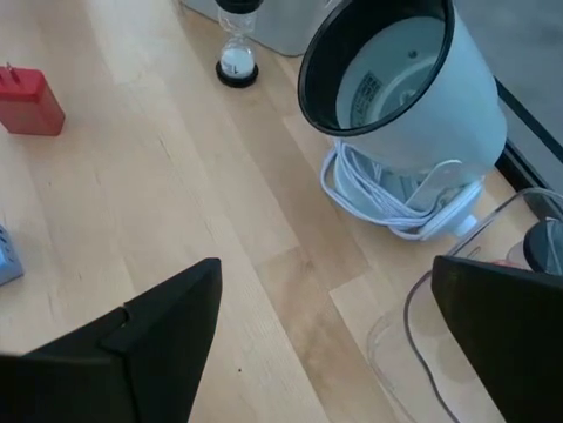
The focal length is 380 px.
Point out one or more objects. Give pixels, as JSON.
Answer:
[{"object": "coiled white cord", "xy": [392, 200]}]

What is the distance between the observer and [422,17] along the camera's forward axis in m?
0.261

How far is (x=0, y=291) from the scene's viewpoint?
0.969 ft

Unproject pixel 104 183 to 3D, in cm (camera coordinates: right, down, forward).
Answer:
(-15.7, -2.5, 34.7)

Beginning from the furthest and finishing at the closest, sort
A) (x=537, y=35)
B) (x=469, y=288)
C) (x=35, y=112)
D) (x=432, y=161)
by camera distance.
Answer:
(x=537, y=35), (x=35, y=112), (x=432, y=161), (x=469, y=288)

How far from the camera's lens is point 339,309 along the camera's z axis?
319 mm

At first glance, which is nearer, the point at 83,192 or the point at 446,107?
the point at 446,107

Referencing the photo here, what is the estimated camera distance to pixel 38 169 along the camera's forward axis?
1.136 feet

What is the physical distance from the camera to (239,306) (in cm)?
31.1

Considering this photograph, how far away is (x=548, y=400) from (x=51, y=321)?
0.318 metres

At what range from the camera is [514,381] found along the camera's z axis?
74 mm

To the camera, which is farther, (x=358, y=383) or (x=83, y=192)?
(x=83, y=192)

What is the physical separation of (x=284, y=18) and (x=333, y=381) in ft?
1.181

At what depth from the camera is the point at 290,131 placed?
15.73 inches

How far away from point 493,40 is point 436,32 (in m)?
2.089

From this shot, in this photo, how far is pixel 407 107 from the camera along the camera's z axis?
204 mm

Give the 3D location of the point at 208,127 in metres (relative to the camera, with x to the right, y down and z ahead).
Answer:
(-0.073, -0.084, 0.389)

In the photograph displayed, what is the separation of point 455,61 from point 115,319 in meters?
0.208
